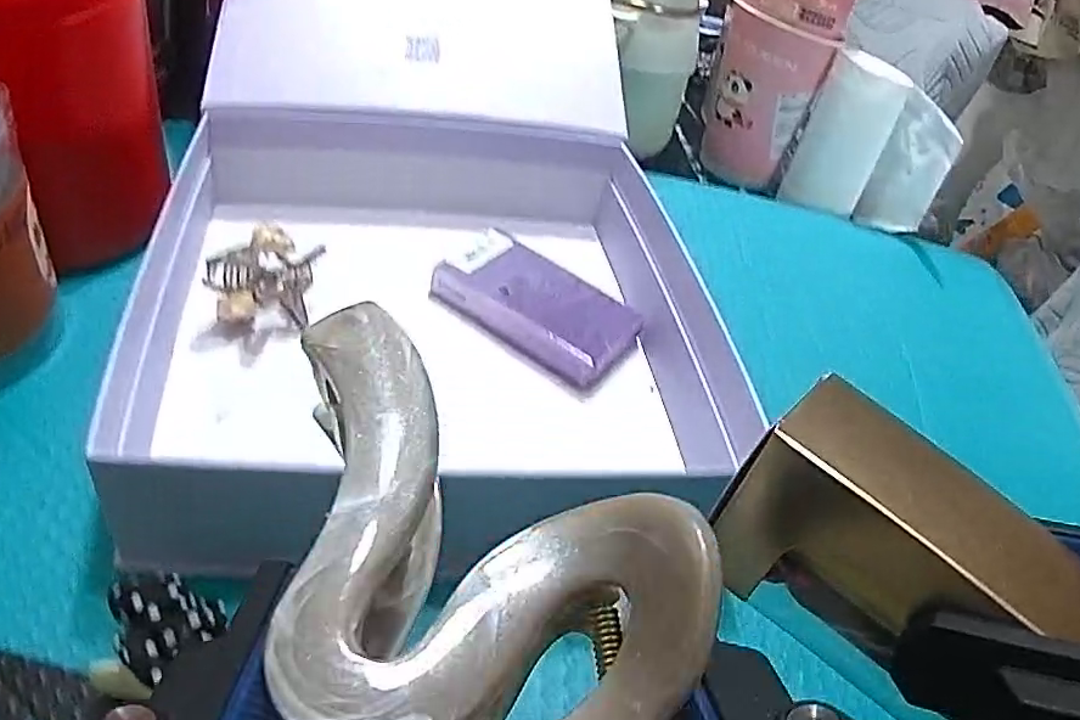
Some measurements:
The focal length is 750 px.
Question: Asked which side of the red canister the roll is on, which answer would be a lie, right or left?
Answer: left

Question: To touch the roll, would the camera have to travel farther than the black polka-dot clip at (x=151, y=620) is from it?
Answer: yes

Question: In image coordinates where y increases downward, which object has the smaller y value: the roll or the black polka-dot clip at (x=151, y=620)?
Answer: the roll

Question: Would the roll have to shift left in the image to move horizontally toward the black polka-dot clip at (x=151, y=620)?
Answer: yes

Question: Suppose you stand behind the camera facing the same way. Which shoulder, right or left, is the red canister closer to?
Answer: left

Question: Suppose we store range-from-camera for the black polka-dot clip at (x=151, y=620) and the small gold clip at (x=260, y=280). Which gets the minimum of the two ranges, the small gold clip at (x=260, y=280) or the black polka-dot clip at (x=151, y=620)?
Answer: the black polka-dot clip

